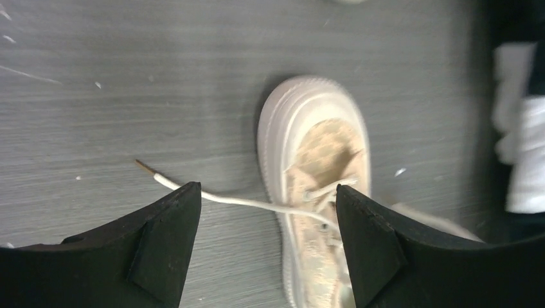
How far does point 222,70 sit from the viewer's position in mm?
230

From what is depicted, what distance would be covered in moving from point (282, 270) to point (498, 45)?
0.347 m

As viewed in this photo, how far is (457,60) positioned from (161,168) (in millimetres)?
334

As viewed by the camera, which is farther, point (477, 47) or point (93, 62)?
point (477, 47)

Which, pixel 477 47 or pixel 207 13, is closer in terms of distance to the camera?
pixel 207 13

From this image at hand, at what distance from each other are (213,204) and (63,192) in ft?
0.379

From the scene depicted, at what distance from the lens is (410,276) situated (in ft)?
0.230

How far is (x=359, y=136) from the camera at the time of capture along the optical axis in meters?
0.232

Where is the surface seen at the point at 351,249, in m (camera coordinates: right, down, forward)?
(0.035, 0.042, 0.122)

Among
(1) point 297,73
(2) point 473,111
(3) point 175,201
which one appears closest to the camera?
(3) point 175,201

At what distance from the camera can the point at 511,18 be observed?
0.282m

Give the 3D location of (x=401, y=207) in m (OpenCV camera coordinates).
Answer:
(0.155, 0.062, 0.332)

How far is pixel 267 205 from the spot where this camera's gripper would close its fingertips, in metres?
0.119

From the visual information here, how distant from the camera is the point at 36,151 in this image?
0.654ft

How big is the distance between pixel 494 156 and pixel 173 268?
1.405 ft

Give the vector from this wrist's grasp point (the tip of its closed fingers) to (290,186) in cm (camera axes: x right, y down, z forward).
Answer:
(1.7, 0.7, 7.2)

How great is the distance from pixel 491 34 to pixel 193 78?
1.117 ft

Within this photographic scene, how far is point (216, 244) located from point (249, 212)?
4.3 cm

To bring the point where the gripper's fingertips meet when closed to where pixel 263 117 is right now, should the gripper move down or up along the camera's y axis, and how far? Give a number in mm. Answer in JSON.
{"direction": "up", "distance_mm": 49}

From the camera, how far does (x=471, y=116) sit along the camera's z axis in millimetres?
337

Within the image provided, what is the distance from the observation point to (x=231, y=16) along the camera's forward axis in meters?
0.222

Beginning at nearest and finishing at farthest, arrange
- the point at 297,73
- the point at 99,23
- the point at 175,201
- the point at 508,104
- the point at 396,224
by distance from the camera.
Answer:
1. the point at 396,224
2. the point at 175,201
3. the point at 99,23
4. the point at 297,73
5. the point at 508,104

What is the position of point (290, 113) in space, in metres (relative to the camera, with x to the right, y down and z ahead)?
(0.014, -0.031, 0.207)

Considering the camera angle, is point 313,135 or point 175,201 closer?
point 175,201

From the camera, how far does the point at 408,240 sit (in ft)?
0.236

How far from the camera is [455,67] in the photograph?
31.1cm

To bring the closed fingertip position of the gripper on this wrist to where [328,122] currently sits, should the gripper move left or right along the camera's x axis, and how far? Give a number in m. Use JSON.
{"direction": "right", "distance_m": 0.046}
